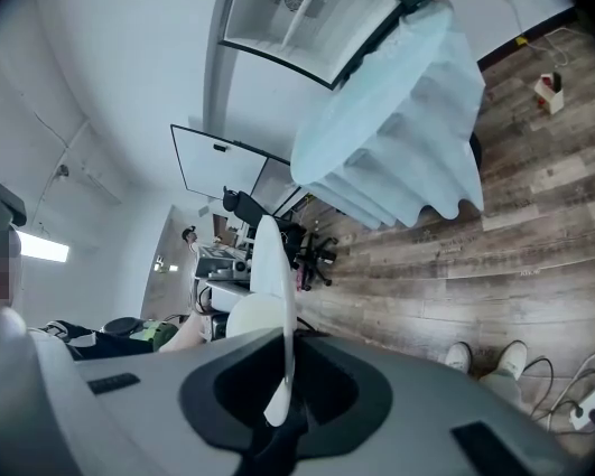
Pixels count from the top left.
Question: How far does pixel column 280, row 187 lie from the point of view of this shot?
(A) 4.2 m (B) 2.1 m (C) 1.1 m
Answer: B

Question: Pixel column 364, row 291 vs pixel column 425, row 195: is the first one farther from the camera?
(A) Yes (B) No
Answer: A

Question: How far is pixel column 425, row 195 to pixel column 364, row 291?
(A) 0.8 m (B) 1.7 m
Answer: A

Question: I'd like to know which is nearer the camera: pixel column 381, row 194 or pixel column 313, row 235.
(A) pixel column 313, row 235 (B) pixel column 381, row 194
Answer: B

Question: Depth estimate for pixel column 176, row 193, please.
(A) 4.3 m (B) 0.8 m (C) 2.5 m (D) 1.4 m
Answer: C

